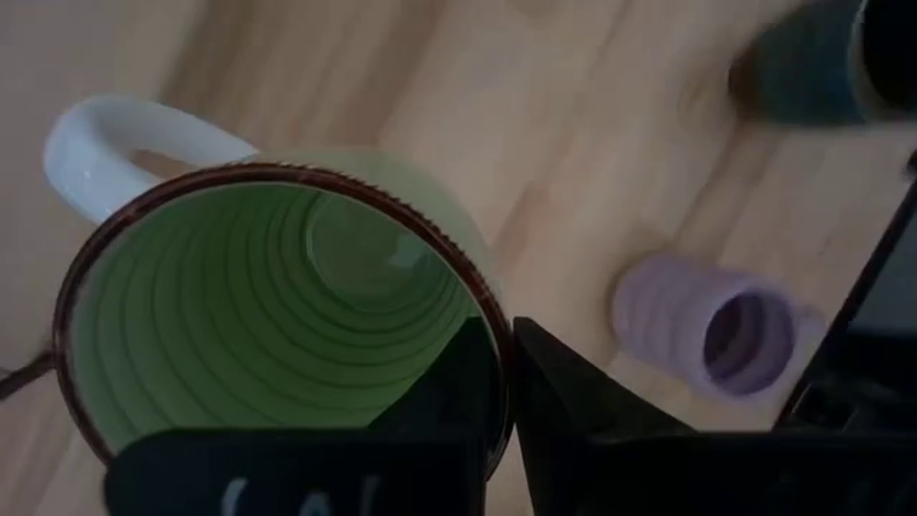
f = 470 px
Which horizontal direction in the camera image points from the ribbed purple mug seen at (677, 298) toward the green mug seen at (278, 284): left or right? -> Left.
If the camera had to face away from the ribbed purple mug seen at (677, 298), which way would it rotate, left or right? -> Left.
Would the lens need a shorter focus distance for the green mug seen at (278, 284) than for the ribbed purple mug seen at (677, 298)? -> Yes.
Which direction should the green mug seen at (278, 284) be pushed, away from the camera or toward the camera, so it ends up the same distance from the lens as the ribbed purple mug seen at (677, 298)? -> Away from the camera.
